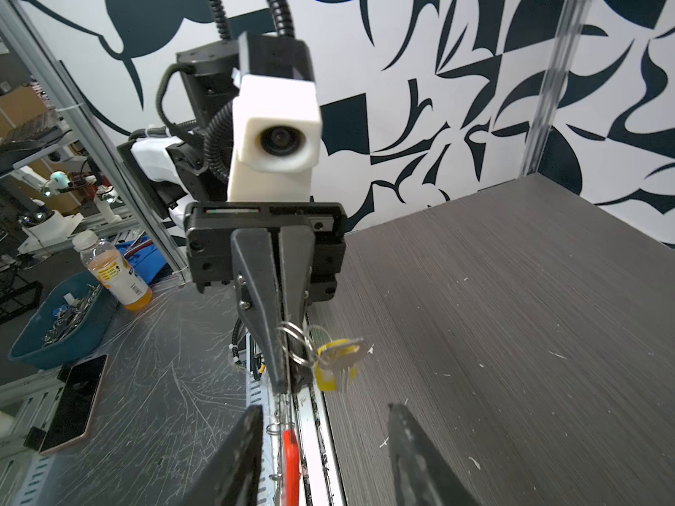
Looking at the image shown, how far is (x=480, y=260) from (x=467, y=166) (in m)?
0.32

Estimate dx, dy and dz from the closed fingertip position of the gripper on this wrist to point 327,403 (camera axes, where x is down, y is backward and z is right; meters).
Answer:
(0.179, -0.366, -0.013)

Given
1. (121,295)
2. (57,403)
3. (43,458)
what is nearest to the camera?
(43,458)

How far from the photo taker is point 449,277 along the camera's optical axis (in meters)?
0.60

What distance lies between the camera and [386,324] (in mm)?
548

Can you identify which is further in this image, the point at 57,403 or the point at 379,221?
the point at 379,221

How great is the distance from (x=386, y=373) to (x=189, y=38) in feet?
2.13

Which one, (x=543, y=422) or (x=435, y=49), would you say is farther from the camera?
(x=435, y=49)

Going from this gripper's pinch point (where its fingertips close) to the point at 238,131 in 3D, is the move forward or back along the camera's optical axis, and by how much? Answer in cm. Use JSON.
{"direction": "forward", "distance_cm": 2.1}

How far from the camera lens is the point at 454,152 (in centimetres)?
78.8

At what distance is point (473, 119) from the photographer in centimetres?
74.5

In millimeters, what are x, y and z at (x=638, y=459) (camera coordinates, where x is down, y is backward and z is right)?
(237, -360, 369)

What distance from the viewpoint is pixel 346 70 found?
0.60 metres

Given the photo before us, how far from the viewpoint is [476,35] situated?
24.87 inches

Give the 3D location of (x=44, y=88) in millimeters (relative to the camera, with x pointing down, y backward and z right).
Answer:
(-263, -464, -496)

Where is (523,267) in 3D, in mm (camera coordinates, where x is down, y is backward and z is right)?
(29, -592, 378)

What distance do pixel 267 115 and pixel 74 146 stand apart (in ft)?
2.81

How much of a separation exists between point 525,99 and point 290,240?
0.86 m

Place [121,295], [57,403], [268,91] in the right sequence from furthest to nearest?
[121,295] > [57,403] > [268,91]

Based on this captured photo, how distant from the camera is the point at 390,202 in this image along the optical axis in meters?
0.83

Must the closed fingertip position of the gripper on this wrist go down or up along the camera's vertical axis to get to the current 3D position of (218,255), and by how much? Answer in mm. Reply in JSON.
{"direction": "up", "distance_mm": 50}

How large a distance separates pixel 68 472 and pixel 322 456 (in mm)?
418

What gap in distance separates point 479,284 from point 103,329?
2.718 ft

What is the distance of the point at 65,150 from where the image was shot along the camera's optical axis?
0.69 meters

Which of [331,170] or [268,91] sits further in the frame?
[331,170]

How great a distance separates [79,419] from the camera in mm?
490

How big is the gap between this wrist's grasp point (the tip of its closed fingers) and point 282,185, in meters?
0.12
